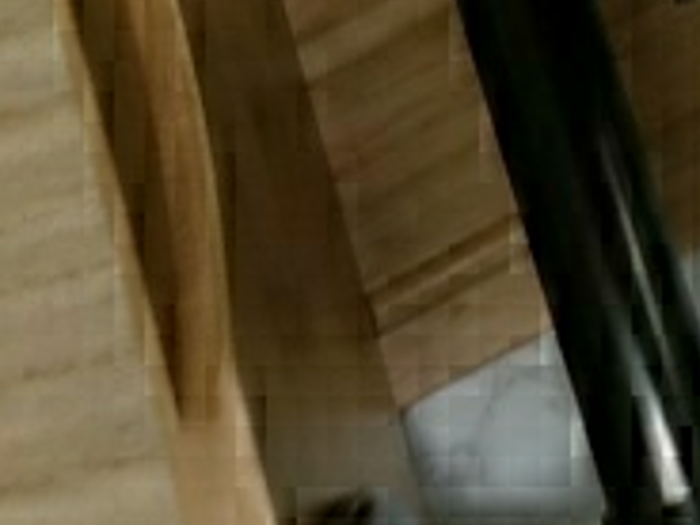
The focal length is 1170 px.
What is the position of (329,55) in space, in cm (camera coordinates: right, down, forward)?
(-0.5, -4.5, 25.3)

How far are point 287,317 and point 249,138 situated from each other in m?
0.031

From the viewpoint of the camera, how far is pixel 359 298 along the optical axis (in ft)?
0.794

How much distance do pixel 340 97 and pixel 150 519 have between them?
0.314 feet

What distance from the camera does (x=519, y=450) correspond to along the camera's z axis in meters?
0.253

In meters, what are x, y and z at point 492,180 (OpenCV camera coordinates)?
(0.030, -0.017, 0.244)

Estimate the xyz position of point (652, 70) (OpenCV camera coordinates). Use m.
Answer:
(0.063, -0.040, 0.240)

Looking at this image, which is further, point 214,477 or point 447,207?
point 447,207

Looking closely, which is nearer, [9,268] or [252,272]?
[252,272]

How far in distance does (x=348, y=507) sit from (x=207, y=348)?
0.035 m

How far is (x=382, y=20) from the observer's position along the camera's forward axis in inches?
9.86

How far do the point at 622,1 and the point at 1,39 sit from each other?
134 millimetres

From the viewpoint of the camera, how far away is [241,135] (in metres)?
0.191

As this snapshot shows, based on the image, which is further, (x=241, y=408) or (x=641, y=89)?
(x=641, y=89)

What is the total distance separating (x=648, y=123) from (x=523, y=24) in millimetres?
75

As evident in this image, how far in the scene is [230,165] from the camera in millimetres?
180

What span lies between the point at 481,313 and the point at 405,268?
19mm

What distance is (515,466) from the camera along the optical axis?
9.95 inches

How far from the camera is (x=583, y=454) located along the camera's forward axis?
249 millimetres

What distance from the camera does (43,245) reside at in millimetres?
257

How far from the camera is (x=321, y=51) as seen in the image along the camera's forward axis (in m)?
0.253
